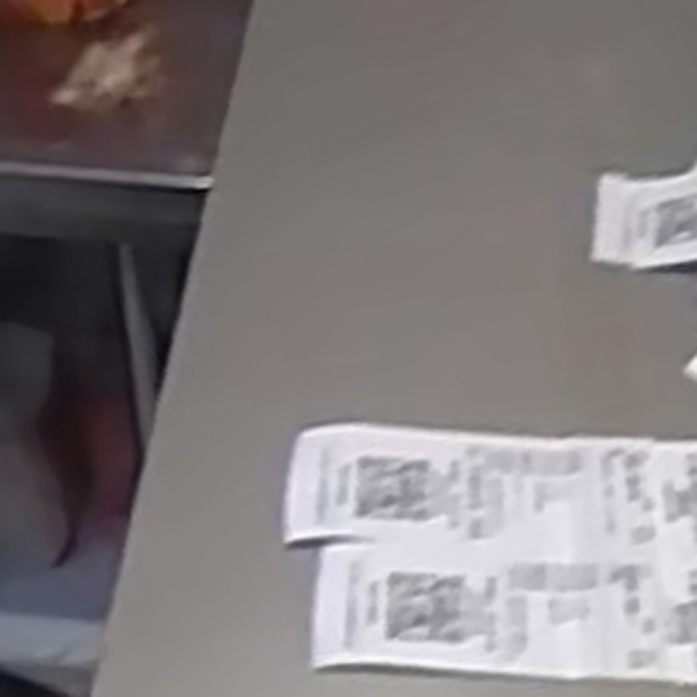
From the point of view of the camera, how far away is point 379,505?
0.675 meters

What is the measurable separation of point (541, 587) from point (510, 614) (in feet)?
0.057

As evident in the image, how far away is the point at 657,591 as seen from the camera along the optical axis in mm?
648

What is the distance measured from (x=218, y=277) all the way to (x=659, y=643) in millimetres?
321

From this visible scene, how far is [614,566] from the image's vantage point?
0.657 metres

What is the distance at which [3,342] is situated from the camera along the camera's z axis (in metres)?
1.338

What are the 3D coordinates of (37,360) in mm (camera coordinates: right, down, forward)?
(-240, 9, 1336)

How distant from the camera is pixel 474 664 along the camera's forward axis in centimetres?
63.2

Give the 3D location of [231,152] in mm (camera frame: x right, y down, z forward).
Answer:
(-59, -100, 875)

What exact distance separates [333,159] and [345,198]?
22 mm

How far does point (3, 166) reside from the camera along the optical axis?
34.91 inches

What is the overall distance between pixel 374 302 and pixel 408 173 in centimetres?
7.6

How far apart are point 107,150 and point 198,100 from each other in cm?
5.6

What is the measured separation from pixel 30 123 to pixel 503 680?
431 mm

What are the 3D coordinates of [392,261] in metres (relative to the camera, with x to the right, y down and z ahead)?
(0.022, -0.043, 0.838)

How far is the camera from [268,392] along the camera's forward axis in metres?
0.814

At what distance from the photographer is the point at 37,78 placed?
934 millimetres

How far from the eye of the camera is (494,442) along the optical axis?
0.694 m
